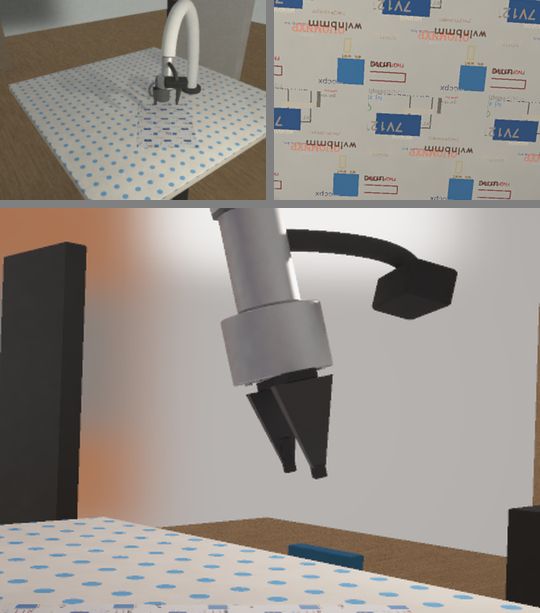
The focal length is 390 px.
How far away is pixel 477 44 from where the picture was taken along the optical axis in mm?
217

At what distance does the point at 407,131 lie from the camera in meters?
0.23

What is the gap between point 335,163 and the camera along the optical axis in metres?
0.23

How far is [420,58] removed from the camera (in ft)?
0.71

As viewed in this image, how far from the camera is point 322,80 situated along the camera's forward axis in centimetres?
21.7

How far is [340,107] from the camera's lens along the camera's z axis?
0.22 metres

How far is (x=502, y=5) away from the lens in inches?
8.34

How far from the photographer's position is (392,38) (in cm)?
21.3
